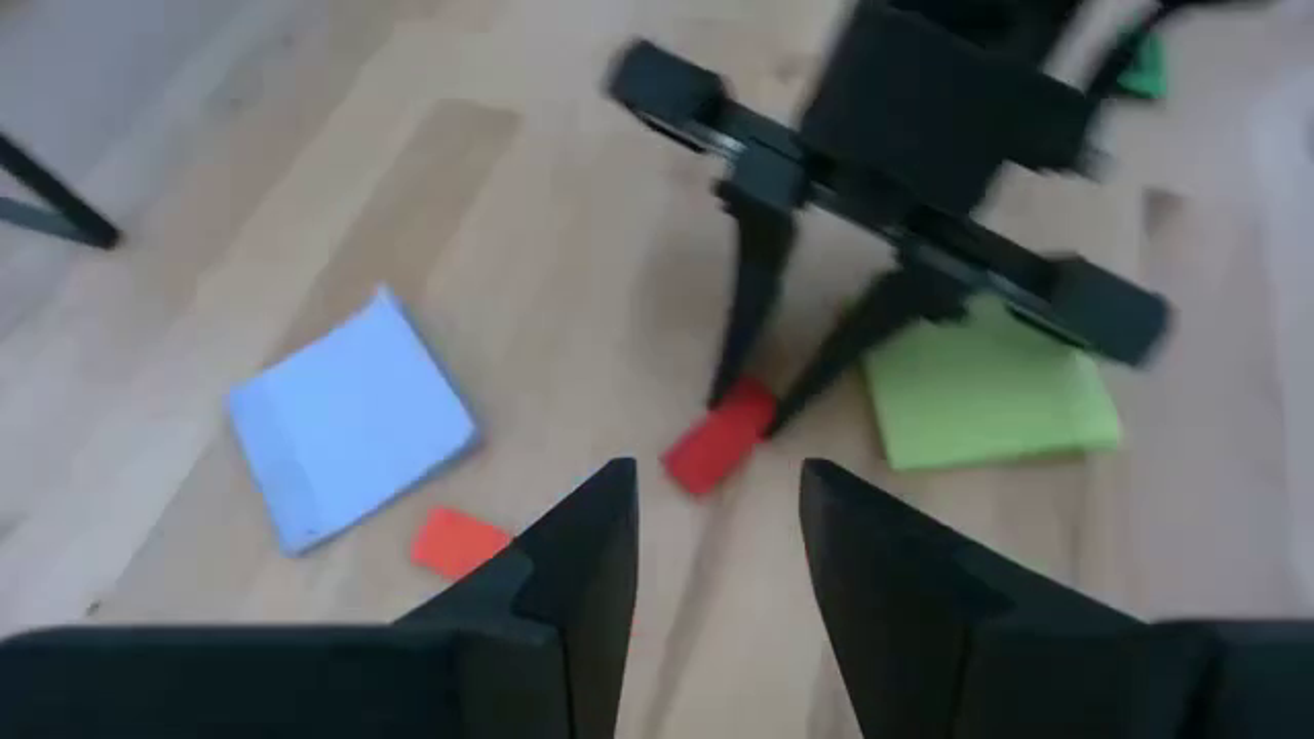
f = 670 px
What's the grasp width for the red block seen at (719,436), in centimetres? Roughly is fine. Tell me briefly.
Somewhere near 2 cm.
